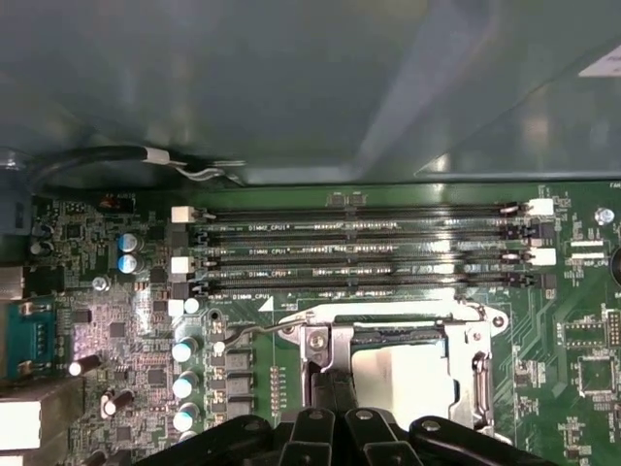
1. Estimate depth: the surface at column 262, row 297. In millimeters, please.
about 173 millimeters
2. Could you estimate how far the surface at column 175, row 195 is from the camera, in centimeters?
about 17 centimeters
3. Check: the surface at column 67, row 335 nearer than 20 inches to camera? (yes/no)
yes
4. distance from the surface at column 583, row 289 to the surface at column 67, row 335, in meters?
about 0.24 meters
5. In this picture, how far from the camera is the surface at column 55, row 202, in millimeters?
about 173 millimeters
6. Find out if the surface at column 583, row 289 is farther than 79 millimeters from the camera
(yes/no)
yes
